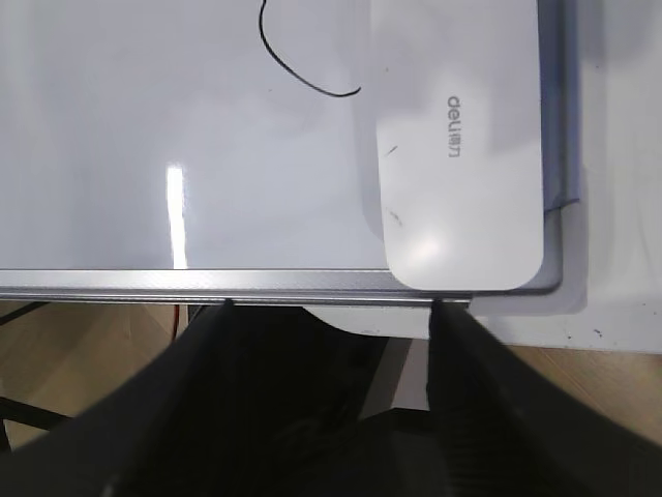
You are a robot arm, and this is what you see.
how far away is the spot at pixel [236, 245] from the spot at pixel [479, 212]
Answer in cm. About 12.3 centimeters
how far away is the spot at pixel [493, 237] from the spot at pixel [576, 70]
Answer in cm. About 8.0 centimeters
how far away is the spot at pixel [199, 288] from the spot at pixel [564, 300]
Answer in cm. About 17.4 centimeters
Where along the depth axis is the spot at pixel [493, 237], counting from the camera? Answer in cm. About 19.7 centimeters
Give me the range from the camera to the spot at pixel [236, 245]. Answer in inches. About 10.1 inches
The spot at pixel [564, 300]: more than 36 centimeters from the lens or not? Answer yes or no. No
